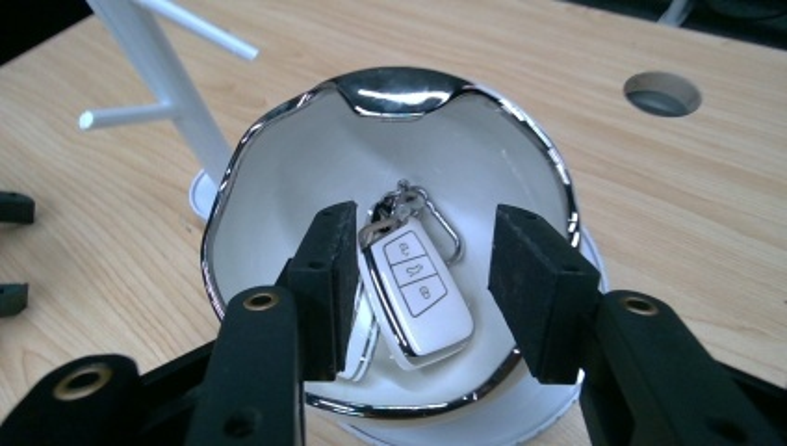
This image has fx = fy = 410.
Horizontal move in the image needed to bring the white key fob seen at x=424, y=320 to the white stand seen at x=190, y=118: left.
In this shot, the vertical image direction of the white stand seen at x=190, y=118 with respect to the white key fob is up.
